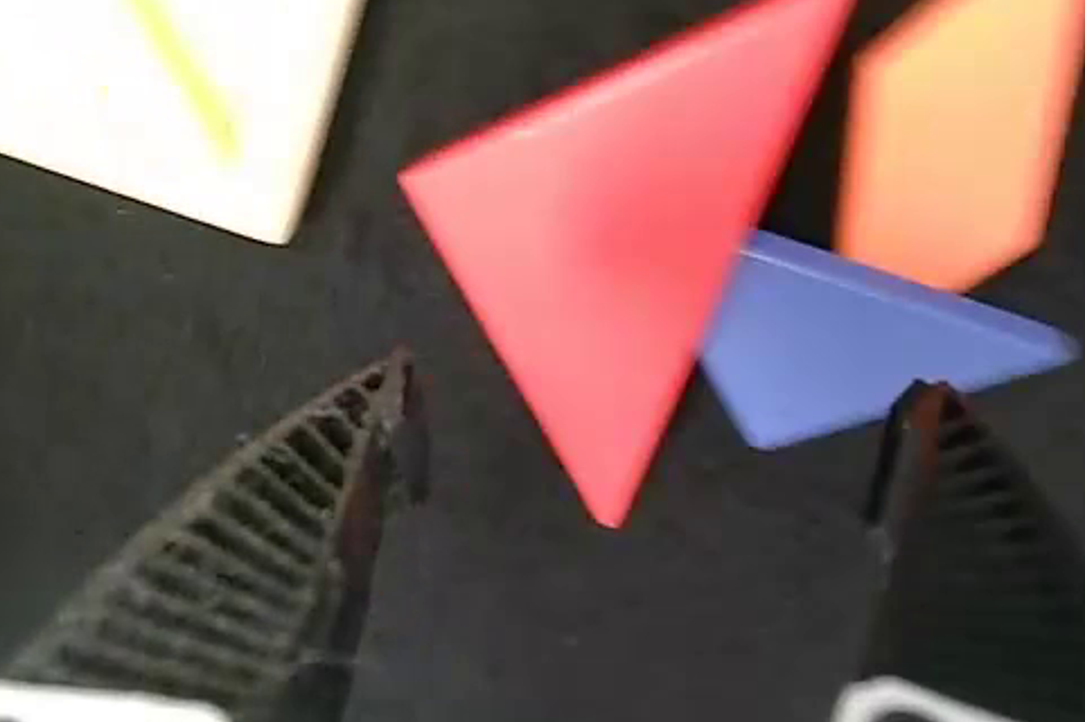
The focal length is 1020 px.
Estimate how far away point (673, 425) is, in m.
0.18
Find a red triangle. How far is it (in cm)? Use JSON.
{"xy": [628, 231], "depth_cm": 15.2}
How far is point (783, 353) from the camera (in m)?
0.16
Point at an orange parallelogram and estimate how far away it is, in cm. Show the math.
Position in the image: (968, 98)
Opposite edges: (861, 53), (1074, 102)
Apparent size = sqrt((1074 - 861)^2 + (102 - 53)^2) = 219 px
Real size ≈ 3.2 cm
Distance = focal length * real size / apparent size = 1020 * 3.2 / 219 = 14.9 cm
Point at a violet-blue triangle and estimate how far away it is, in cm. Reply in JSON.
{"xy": [867, 355], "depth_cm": 15.7}
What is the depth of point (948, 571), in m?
0.09
